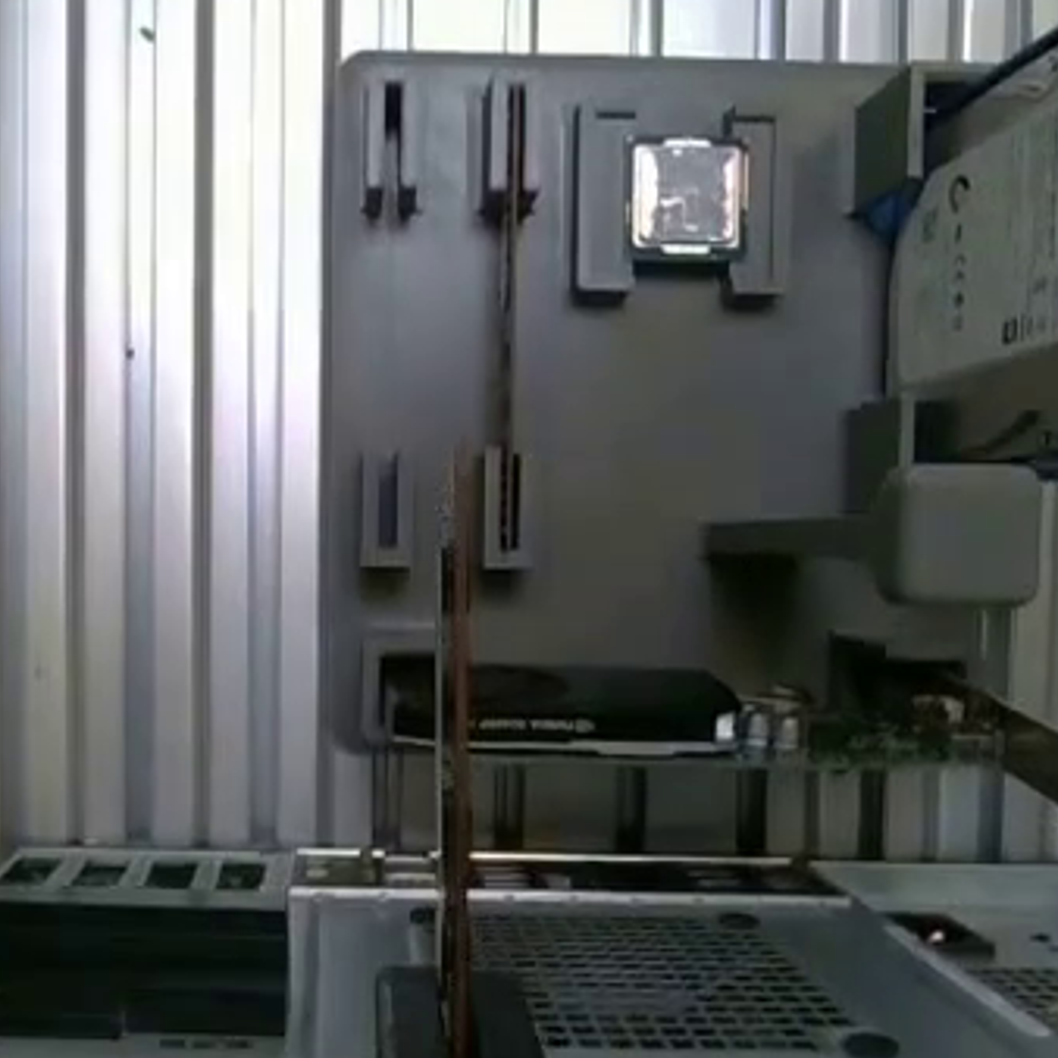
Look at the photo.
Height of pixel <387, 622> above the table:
0.0 inches
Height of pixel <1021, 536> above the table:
5.4 inches
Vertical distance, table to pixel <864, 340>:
0.0 inches
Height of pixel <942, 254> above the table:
1.6 inches
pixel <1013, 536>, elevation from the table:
5.4 inches
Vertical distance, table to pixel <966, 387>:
2.1 inches
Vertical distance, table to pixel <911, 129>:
1.6 inches
